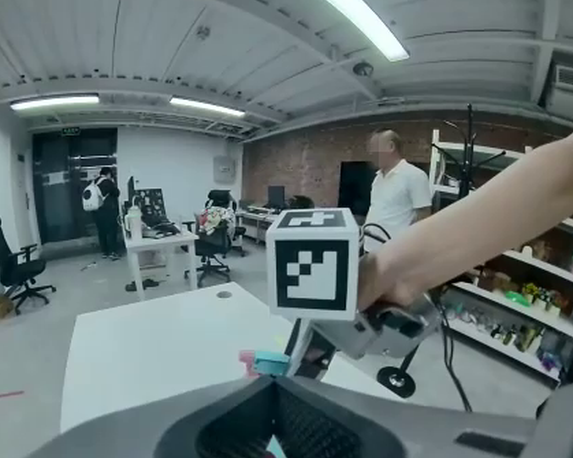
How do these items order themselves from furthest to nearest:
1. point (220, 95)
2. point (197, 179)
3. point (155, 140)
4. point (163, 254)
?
point (197, 179), point (155, 140), point (220, 95), point (163, 254)

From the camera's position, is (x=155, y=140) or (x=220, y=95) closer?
(x=220, y=95)

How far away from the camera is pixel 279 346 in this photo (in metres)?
0.48

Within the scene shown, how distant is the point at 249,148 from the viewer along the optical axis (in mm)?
5533

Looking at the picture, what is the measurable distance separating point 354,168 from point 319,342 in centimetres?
302.1

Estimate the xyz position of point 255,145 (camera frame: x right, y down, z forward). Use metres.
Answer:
(-0.787, -2.197, 5.348)

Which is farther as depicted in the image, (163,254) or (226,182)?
(226,182)

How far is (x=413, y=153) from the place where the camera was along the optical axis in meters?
2.73

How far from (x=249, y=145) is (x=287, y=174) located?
1.78 metres

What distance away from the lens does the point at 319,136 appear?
3896 millimetres

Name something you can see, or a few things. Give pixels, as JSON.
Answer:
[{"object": "bottle", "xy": [267, 362]}]

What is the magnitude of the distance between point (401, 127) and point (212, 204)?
295.3cm

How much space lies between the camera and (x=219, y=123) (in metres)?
4.68

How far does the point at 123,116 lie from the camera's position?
11.246 ft

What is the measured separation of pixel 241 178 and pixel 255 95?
103.21 inches

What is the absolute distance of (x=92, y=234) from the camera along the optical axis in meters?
3.58

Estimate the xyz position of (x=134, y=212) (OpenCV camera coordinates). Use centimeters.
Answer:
(-119.8, -18.0, 142.8)

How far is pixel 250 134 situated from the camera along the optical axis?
5.33m
